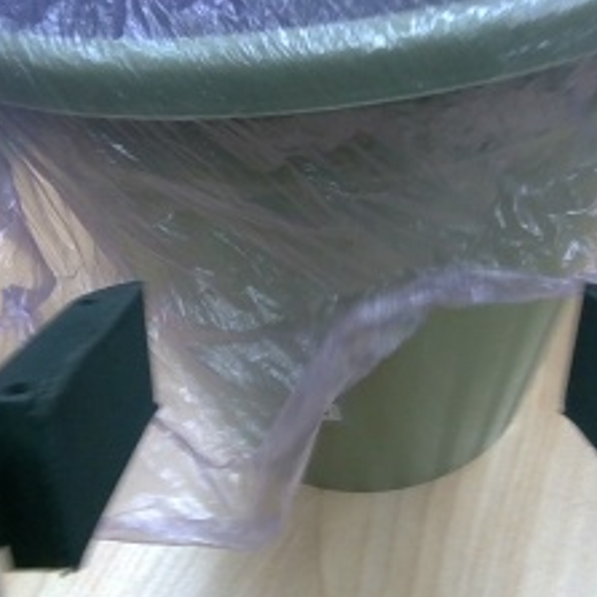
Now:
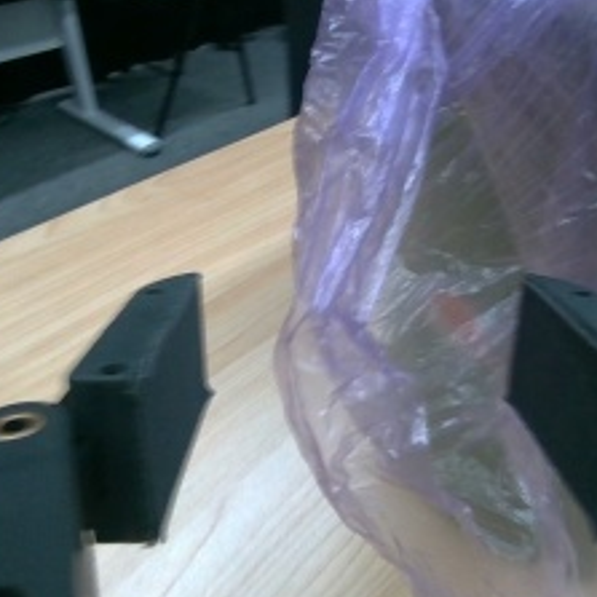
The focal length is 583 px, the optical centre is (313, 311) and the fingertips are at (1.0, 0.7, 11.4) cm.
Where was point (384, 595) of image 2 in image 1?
[226, 566]
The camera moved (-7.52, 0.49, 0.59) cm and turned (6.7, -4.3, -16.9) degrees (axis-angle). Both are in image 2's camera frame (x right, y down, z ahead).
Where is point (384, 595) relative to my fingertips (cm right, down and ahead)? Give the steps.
In image 1: (226, 566)
Lens distortion: small
Corrected for the turn = (226, 566) rotated by (-6.7, 4.3, 16.9) degrees = (183, 614)
Parallax in x = 183 - 384 = -201 px
Pixels from centre = 183 - 313 = -130 px
Depth = (focal length × move right - pixels from centre × move ahead) / parallax = (583 × (-7.52) - (-130) × 0.59) / (-201) = (-4384.16 - (-76.7)) / (-201) = -4307.46 / (-201) = 21.4 cm
Right of the camera = (x - centre x) × depth / focal length = (384 - 313) × 21.4 / 583 = 2.6 cm
Down from the camera = (y - centre y) × depth / focal length = (595 - 311) × 21.4 / 583 = 10.4 cm
Offset = (right, down, depth) - fingertips = (2.6, 10.4, 21.4) - (1.0, 0.7, 11.4) = (1.6, 9.7, 10.0) cm
If I closed now, would that point be between the fingertips? no
